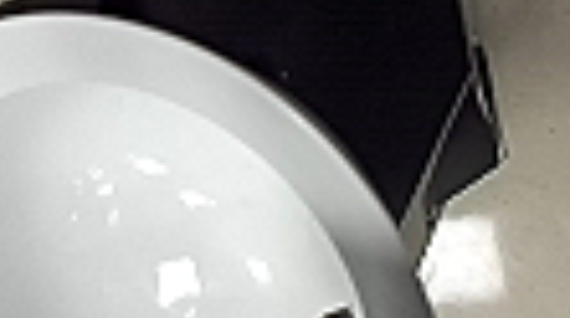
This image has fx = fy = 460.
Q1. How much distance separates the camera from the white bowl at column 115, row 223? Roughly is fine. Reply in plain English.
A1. 173mm from the camera.

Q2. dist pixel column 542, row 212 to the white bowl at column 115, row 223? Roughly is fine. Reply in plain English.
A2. That's roughly 622mm.

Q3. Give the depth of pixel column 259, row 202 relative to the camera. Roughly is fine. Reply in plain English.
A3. Pixel column 259, row 202 sits about 174mm away.

